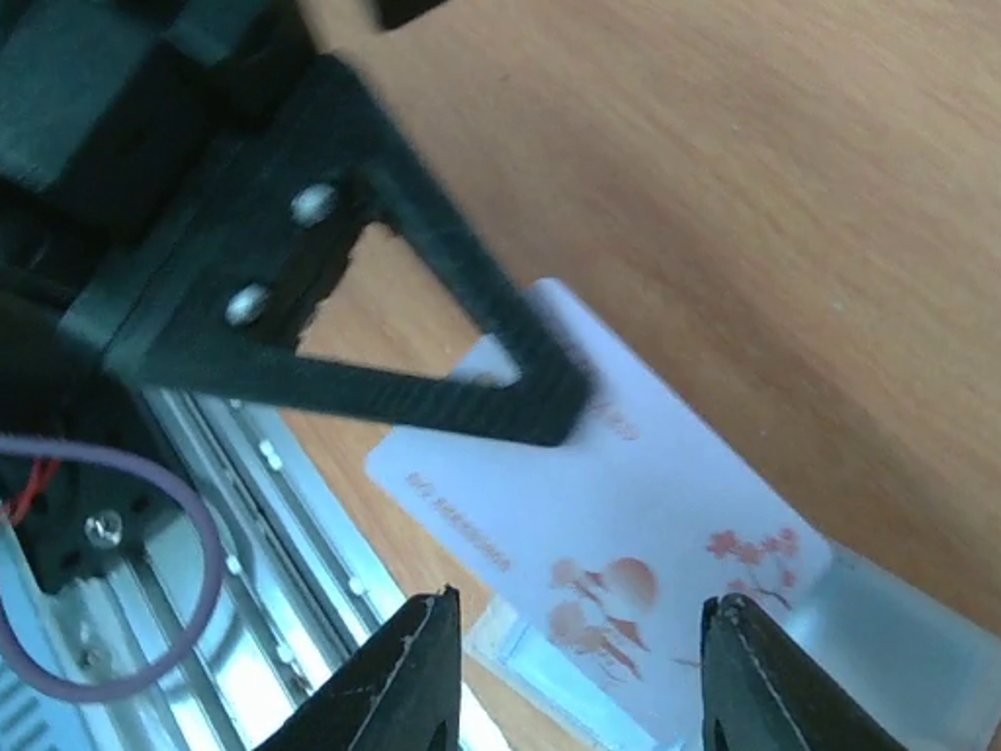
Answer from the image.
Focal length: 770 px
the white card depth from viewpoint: 16 cm
